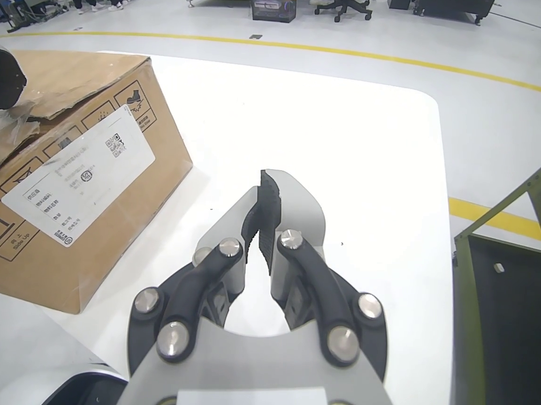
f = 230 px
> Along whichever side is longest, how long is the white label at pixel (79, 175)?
Around 12.2 centimetres, longest side.
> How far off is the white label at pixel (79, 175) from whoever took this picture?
I'd say 18.6 centimetres.
